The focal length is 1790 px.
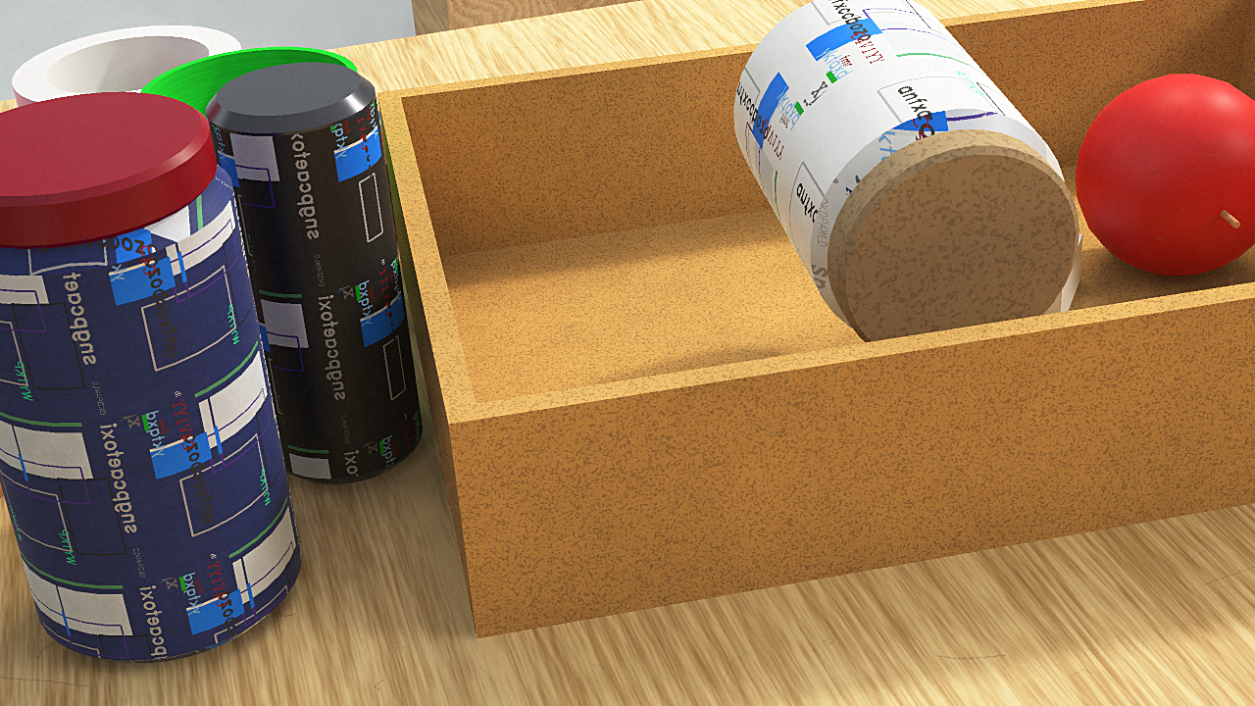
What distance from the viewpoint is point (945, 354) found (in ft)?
1.687

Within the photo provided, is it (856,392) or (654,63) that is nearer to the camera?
(856,392)

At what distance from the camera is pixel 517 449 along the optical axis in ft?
1.643

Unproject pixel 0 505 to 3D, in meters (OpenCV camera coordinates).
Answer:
(-0.213, 0.052, 0.608)

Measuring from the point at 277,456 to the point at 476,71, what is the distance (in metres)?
0.447

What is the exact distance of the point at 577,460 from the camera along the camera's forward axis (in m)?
0.507

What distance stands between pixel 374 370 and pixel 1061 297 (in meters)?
0.251

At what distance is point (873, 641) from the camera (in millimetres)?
517

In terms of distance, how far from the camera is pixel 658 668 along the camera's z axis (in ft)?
1.683

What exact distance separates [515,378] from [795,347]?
0.342 feet

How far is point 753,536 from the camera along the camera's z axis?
532 millimetres

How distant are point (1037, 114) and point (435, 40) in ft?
1.192

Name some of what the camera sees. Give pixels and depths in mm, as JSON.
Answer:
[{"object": "jar", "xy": [902, 172], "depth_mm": 529}]

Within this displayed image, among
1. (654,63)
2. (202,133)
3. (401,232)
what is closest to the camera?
(202,133)

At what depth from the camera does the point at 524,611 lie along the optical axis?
52.8 cm

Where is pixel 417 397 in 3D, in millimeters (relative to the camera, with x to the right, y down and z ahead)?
(-72, 15, 615)

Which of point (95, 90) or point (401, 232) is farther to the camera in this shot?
point (95, 90)

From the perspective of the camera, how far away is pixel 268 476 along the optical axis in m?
0.526
